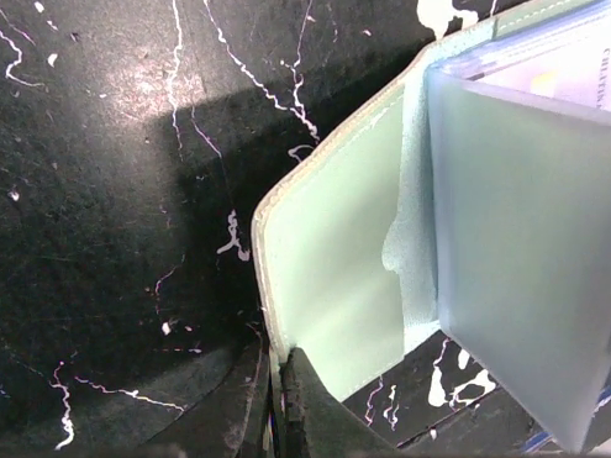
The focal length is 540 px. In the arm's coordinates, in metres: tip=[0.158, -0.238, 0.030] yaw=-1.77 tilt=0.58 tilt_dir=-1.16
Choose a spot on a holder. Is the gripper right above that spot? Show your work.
Holder: pixel (331, 285)
Spot straight below the gripper: (250, 322)
Offset right in the image ≈ 0.021 m
Offset up in the image ≈ 0.012 m
Image right, in the arm's axes = (cos(yaw), sin(yaw)) = (cos(-1.77), sin(-1.77)) = (-0.198, -0.980)
Image up, in the arm's axes = (-sin(yaw), cos(yaw)) = (0.980, -0.198)
Move = offset right · image right + offset up · image up = 0.021 · (-0.198, -0.980) + 0.012 · (0.980, -0.198) = (0.008, -0.023) m
Goal = tip + move = (0.158, -0.238) + (0.008, -0.023) = (0.166, -0.261) m
Distance to move = √(0.008² + (-0.023)²) = 0.024 m
Lined up (within 0.02 m)? 0.024 ≥ 0.02, so no
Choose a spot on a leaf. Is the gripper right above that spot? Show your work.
Leaf: pixel (536, 261)
Spot straight below the gripper: (250, 322)
Offset right in the image ≈ 0.055 m
Offset up in the image ≈ 0.030 m
Image right, in the arm's axes = (cos(yaw), sin(yaw)) = (cos(-1.77), sin(-1.77)) = (-0.198, -0.980)
Image up, in the arm's axes = (-sin(yaw), cos(yaw)) = (0.980, -0.198)
Move = offset right · image right + offset up · image up = 0.055 · (-0.198, -0.980) + 0.030 · (0.980, -0.198) = (0.019, -0.060) m
Goal = tip + move = (0.158, -0.238) + (0.019, -0.060) = (0.177, -0.298) m
Distance to move = √(0.019² + (-0.060)²) = 0.063 m
Lined up (within 0.02 m)? 0.063 ≥ 0.02, so no
